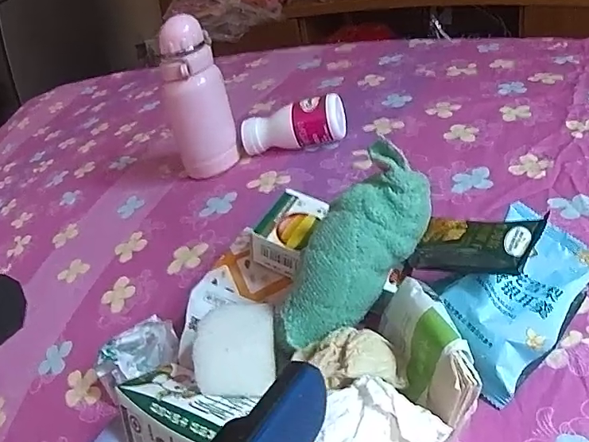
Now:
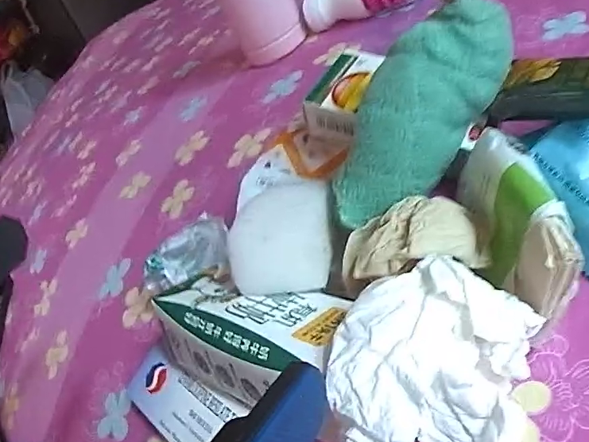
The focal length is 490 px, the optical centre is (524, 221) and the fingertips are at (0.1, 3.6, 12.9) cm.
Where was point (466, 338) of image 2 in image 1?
[394, 439]
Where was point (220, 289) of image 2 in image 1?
[179, 386]
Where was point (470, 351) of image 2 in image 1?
out of view
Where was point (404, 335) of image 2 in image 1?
[349, 434]
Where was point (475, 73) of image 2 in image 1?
[401, 232]
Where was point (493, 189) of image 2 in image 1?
[411, 327]
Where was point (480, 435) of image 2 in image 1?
out of view
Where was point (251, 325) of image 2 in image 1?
[215, 419]
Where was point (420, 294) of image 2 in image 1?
[359, 405]
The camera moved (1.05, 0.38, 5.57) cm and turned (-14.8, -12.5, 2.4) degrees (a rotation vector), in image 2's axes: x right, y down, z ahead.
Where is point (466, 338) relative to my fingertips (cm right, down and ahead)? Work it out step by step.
Same point in image 1: (394, 439)
Lens distortion: too large to triangulate
Depth ≈ 15.1 cm
Right of the camera = (x − centre x) × depth / focal length = (466 − 524) × 15.1 / 490 = -1.8 cm
Down from the camera = (y − centre y) × depth / focal length = (338 − 221) × 15.1 / 490 = 3.6 cm
From the fingertips = (right, down, depth) − fingertips = (-1.8, 3.6, 15.1) − (0.1, 3.6, 12.9) = (-1.9, 0.0, 2.2) cm
Is that point where the fingertips would close? no
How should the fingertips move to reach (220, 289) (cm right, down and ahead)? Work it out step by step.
Same point in image 1: (179, 386)
Lens distortion: too large to triangulate
Depth ≈ 18.7 cm
Right of the camera ≈ -13.6 cm
Down from the camera ≈ 3.1 cm
From the fingertips = (right, down, depth) − fingertips = (-13.6, 3.1, 18.7) − (0.1, 3.6, 12.9) = (-13.7, -0.5, 5.8) cm
Is that point where the fingertips would close? no
